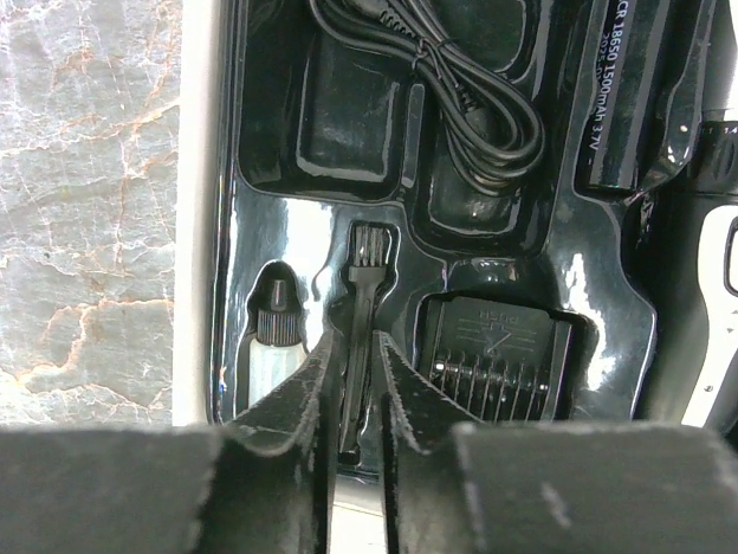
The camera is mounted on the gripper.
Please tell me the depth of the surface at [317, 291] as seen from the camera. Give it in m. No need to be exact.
I'd say 0.15 meters.
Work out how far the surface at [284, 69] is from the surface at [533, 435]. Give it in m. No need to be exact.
They're about 0.17 meters apart.
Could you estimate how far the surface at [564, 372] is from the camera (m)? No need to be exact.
Its depth is about 0.15 meters.
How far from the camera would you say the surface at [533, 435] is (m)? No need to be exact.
Approximately 0.04 meters.
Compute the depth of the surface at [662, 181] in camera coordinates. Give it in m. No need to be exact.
0.13 meters.
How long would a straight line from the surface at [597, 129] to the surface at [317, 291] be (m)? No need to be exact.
It's about 0.10 meters.
